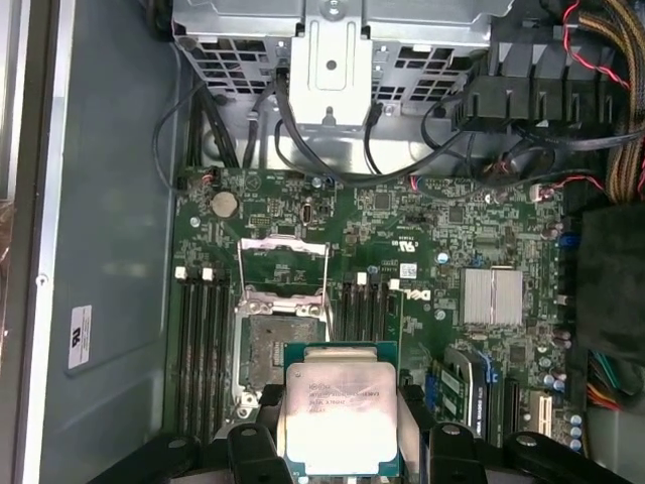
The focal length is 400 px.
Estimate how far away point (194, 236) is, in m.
0.314
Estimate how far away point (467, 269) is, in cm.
30.1
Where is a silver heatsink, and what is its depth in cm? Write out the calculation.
Pixel: (491, 291)
Opposite edges: (462, 296), (522, 296)
Size in pixels = 522 - 462 = 60 px
Real size ~ 4.6 cm
Distance = focal length * real size / size in pixels = 400 * 4.6 / 60 = 30.7 cm
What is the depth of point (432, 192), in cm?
31.4
